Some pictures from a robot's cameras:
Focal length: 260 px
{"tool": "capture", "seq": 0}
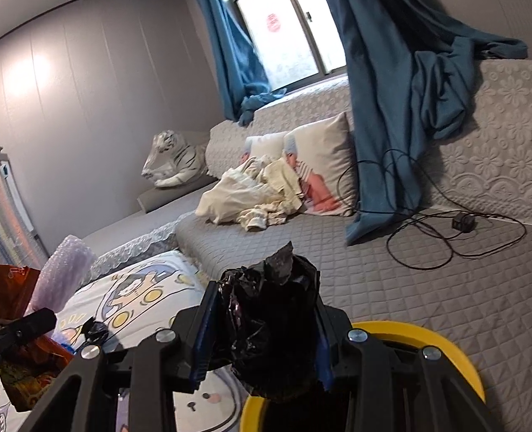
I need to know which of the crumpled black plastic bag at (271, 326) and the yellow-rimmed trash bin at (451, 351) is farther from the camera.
The yellow-rimmed trash bin.

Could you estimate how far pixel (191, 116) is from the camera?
94.2 inches.

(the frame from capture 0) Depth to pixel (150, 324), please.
15.9 inches.

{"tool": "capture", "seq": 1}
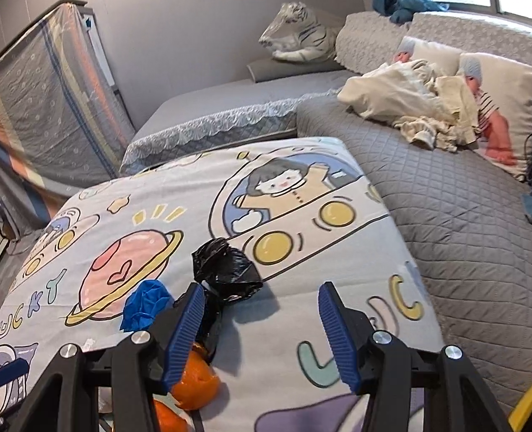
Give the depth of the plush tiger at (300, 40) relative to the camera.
64.0 inches.

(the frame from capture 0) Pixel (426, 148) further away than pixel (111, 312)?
Yes.

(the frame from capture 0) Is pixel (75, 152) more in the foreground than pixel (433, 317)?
No.

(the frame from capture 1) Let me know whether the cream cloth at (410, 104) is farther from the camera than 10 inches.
Yes.

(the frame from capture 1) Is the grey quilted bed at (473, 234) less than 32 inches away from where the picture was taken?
Yes.

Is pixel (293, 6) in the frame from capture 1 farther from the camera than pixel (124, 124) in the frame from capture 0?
No.

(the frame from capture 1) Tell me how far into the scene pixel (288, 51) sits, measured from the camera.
65.7 inches.

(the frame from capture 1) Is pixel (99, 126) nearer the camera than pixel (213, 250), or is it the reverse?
Pixel (213, 250).

